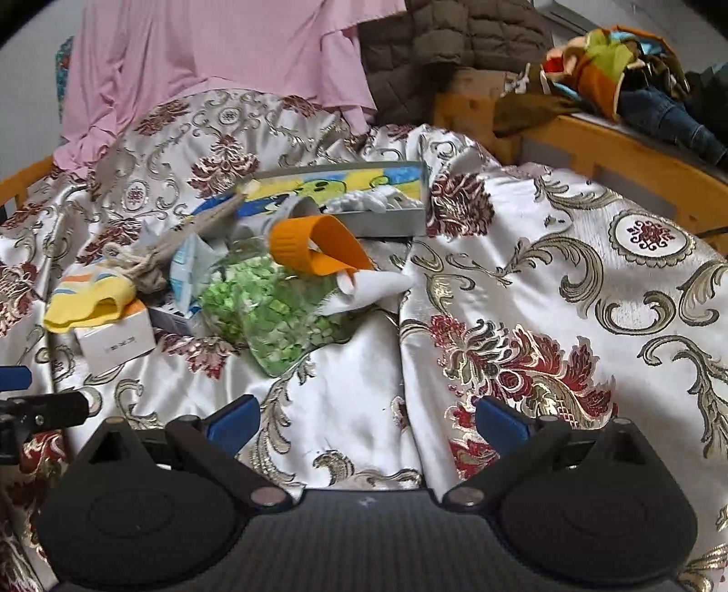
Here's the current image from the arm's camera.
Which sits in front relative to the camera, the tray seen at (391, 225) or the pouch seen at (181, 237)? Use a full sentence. Checking the tray seen at (391, 225) against the pouch seen at (181, 237), the one with less depth is the pouch.
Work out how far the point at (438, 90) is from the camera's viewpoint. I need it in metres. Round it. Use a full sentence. In camera coordinates, the point at (438, 90) has a depth of 0.68 metres.
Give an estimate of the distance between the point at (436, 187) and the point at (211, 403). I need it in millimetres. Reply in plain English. Straight-line distance, the point at (436, 187) to the point at (211, 403): 381 millimetres.
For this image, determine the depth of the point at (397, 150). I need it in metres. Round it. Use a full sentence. In camera coordinates, the point at (397, 150) has a depth of 0.61 metres.
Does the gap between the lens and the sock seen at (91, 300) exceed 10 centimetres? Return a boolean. True
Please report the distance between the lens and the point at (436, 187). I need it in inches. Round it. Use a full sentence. The camera is separated from the point at (436, 187) by 17 inches.
